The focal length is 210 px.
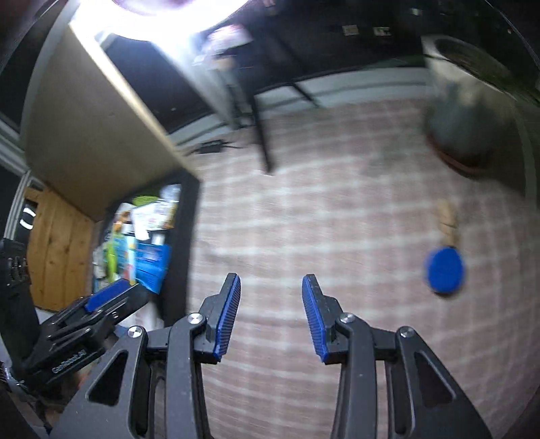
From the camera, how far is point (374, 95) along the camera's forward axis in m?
0.280

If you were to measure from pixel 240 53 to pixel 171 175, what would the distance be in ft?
0.777

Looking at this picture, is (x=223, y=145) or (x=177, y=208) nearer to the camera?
(x=177, y=208)

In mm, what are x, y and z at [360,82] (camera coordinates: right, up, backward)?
(158, 253, -283)

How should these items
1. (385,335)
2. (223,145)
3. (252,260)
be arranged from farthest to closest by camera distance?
(223,145) > (252,260) > (385,335)

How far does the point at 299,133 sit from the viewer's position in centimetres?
31.5

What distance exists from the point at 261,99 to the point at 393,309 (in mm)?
407

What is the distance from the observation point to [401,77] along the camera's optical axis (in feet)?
0.835

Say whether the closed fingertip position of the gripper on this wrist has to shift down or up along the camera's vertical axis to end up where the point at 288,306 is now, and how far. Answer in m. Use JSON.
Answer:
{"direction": "down", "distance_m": 0.063}

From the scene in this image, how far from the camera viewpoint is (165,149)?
28.9cm

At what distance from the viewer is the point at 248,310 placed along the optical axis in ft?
0.847

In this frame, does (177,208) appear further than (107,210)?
No

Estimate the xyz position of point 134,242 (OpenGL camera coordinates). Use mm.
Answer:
(-225, -29, -287)

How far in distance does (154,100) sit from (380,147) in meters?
0.433

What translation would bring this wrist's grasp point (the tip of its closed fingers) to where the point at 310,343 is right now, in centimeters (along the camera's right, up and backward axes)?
(4.4, -10.3, -8.6)

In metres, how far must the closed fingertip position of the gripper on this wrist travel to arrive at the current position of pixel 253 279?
0.147

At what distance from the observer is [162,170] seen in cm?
32.7

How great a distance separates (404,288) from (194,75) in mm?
418

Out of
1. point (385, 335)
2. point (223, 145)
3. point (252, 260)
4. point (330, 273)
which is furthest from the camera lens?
point (223, 145)

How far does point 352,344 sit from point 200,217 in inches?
12.56

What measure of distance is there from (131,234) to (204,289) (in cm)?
16.1

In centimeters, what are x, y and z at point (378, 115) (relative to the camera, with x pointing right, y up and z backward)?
(16.9, 17.3, -26.6)

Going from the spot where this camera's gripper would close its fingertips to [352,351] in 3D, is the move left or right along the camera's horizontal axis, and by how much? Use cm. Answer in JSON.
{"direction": "right", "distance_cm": 2.7}

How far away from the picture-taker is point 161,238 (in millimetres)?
288

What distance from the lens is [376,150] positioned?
252 millimetres

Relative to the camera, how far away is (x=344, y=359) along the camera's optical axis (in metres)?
0.061

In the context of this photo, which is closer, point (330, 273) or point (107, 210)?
point (330, 273)
